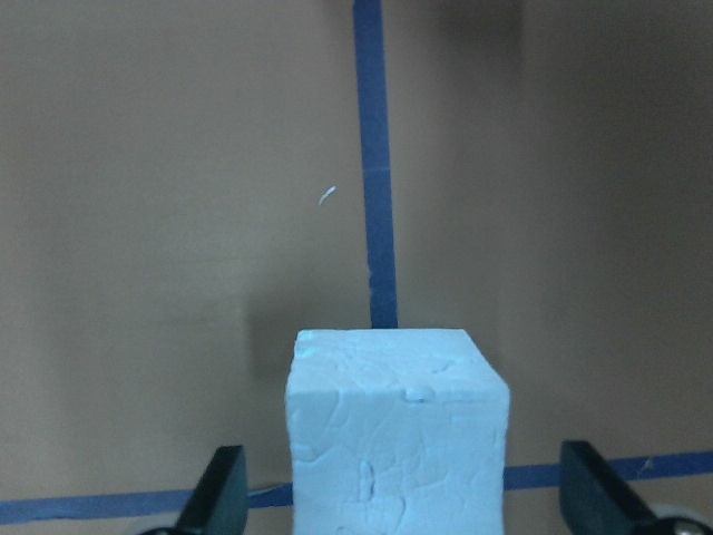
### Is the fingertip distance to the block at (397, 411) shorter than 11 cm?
Yep

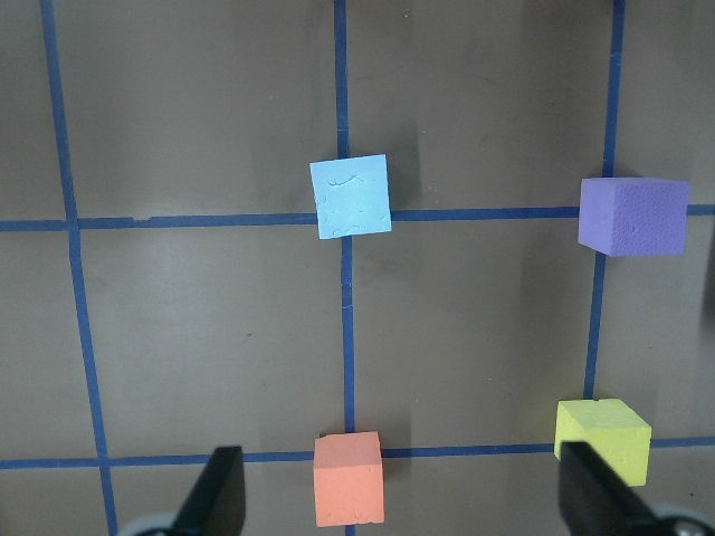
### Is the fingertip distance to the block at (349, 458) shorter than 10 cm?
Nope

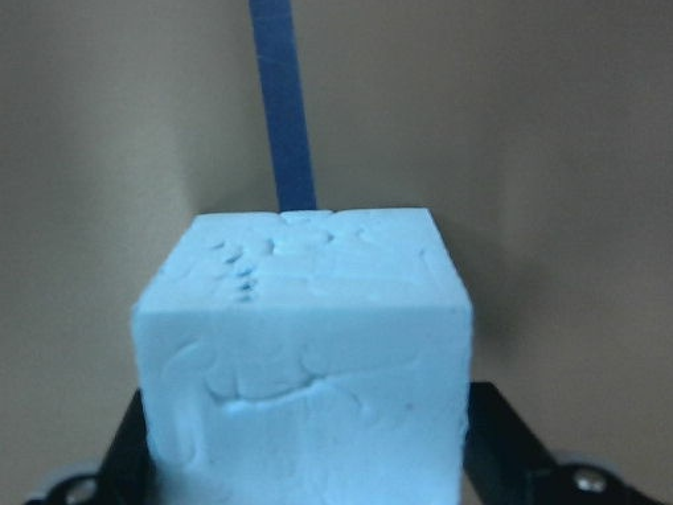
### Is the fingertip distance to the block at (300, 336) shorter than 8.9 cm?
Yep

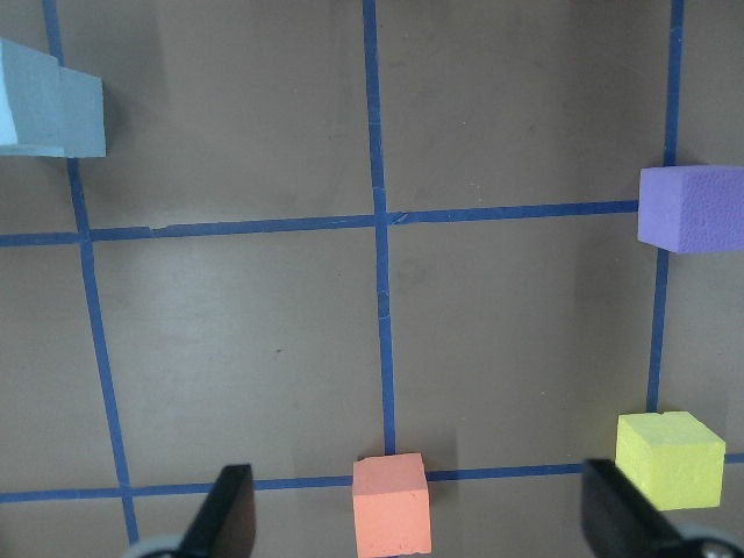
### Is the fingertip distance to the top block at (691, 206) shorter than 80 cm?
Yep

